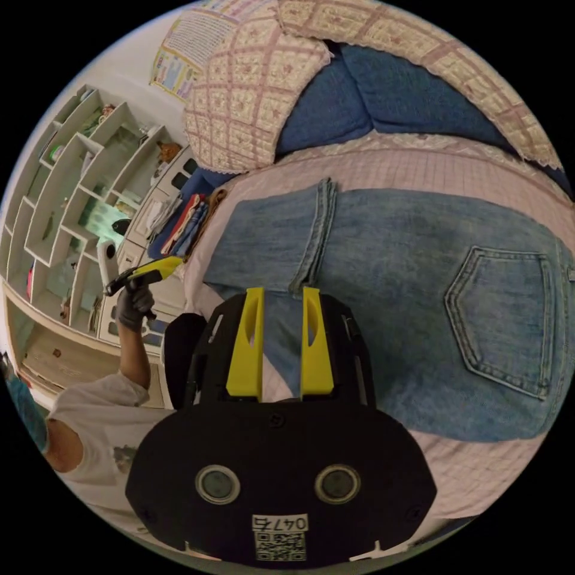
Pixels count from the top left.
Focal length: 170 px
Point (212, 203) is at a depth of 75.2 cm.
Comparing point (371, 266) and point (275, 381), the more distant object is point (275, 381).
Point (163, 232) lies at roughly 91.9 cm from the camera.
